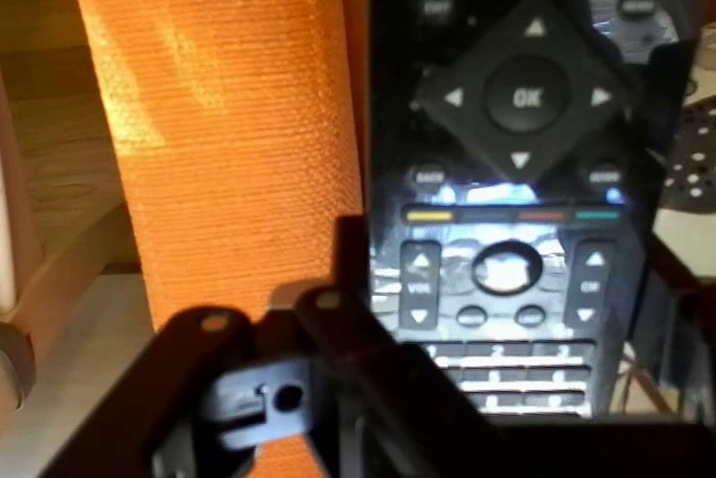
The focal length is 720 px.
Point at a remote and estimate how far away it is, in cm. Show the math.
Pixel: (526, 45)
Edge pixels: (370, 112), (678, 112)
Size in pixels = 678 − 370 = 308 px
Real size ≈ 5.5 cm
Depth = focal length × real size ÷ size in pixels = 720 × 5.5 ÷ 308 = 12.9 cm
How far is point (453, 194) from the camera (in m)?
0.14
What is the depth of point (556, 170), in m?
0.13
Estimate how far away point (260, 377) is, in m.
0.11
